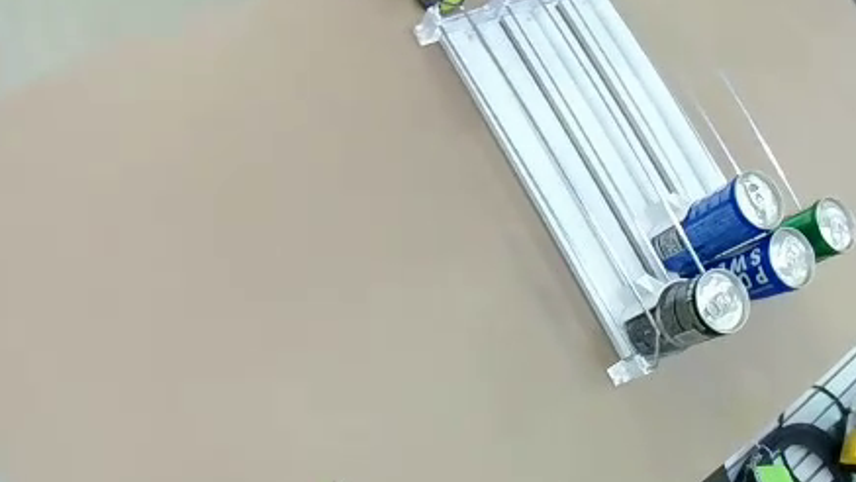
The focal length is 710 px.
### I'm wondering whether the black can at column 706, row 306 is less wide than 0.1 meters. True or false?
True.

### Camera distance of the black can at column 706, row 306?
52.7 centimeters.

